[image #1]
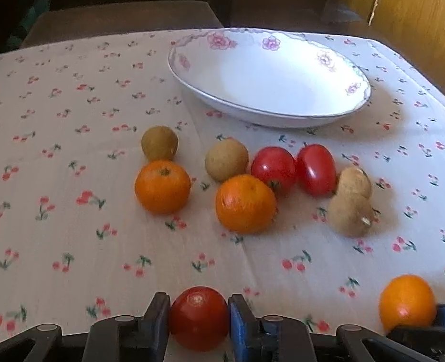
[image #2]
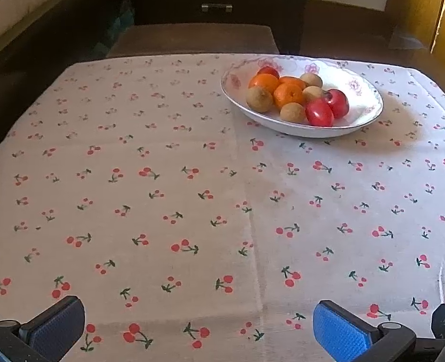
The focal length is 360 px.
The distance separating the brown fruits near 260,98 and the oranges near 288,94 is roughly 29 millimeters.
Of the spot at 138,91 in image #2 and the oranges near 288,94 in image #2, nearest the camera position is the oranges near 288,94 in image #2.
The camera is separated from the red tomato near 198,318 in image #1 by 131 millimeters.
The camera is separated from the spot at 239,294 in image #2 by 226 millimeters.
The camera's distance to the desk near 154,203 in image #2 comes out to 285 millimeters.
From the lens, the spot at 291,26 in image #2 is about 1055 millimeters away.
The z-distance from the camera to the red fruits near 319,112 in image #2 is 350 millimeters.
